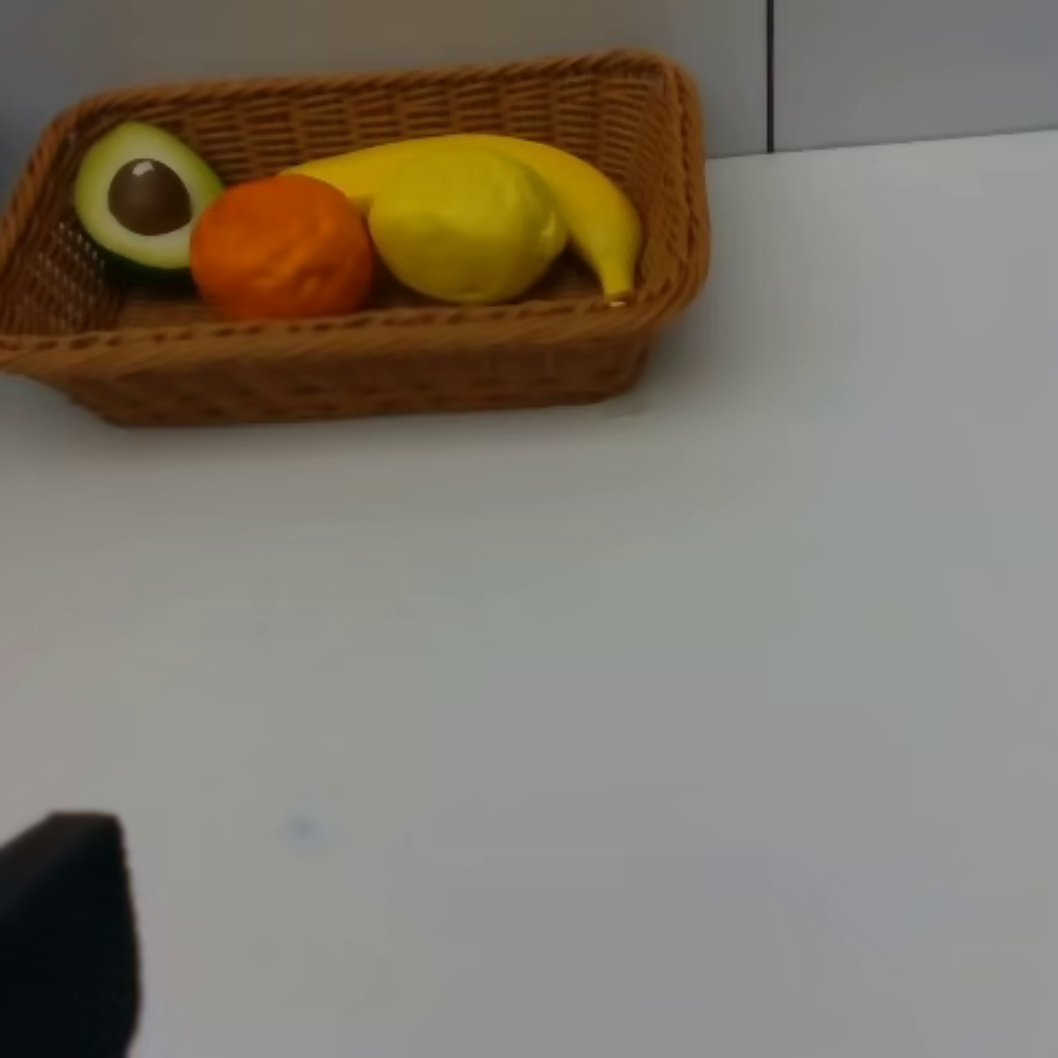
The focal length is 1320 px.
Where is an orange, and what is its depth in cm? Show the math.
Pixel: (281, 247)
Opposite edges: (190, 246), (371, 246)
Size in the image = 371 - 190 = 181 px
Physical size ~ 7.3 cm
Depth = focal length * physical size / size in the image = 1320 * 7.3 / 181 = 53.2 cm
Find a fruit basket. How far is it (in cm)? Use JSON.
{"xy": [144, 353], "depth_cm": 49.8}
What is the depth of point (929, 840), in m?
0.407
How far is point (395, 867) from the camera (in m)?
0.418
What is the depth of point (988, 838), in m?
0.406
